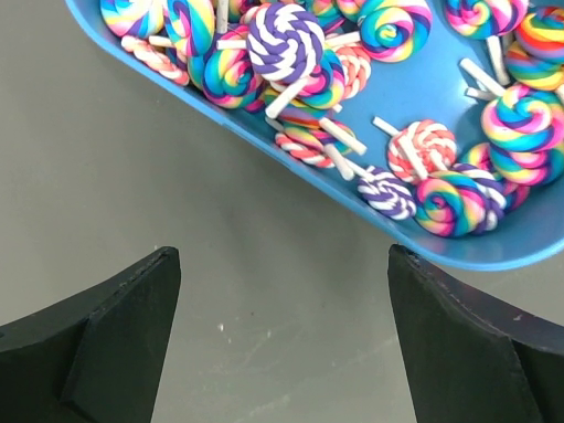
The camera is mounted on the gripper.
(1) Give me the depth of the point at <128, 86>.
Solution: about 18.2 cm
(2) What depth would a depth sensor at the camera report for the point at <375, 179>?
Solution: about 17.8 cm
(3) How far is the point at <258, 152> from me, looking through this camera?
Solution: about 17.8 cm
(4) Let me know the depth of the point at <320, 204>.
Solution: about 17.8 cm
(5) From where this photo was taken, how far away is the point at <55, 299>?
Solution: about 20.4 cm
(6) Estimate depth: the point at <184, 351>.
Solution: about 19.7 cm
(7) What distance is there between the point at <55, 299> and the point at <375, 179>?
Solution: about 15.8 cm
